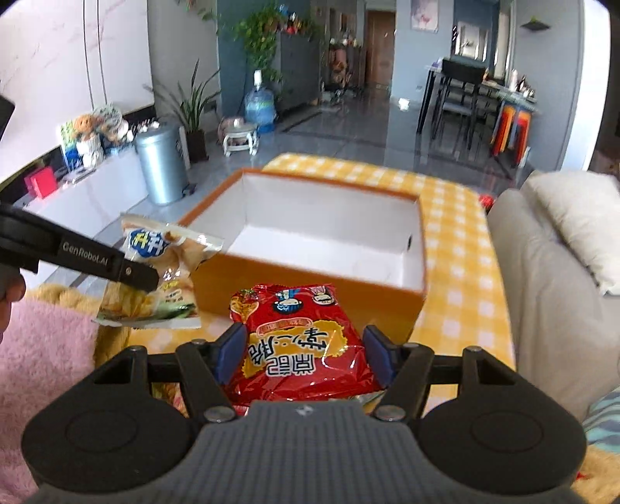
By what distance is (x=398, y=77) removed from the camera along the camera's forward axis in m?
3.812

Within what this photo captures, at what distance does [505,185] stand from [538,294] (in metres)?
1.827

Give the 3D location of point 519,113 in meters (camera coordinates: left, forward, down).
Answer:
(-1.851, 1.772, -1.289)

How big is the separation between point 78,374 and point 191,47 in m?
2.299

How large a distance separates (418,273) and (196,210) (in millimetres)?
289

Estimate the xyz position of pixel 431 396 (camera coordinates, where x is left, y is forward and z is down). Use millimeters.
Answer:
(-140, 279, 151)

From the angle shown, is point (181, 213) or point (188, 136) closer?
point (181, 213)

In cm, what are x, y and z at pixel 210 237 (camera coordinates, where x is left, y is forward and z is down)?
(7.8, 22.5, -1.9)

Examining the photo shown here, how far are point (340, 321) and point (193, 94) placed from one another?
6.641ft

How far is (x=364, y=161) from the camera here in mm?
1913

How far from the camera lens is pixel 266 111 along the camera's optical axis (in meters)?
2.255

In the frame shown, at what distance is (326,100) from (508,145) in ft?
8.366

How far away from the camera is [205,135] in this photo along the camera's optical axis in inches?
85.04

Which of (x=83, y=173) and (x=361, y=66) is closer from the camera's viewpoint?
(x=83, y=173)

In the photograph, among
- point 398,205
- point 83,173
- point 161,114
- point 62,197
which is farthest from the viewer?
point 161,114

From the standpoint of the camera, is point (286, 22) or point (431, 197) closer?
point (431, 197)

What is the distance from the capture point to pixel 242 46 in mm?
2085

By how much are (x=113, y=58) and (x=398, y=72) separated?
4.146m

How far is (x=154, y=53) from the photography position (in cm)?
135.2

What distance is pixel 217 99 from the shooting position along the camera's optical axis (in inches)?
83.96

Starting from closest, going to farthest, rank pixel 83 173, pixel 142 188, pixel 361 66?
pixel 83 173 → pixel 142 188 → pixel 361 66

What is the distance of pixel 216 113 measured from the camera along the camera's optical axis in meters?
2.174

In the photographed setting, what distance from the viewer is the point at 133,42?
1152mm
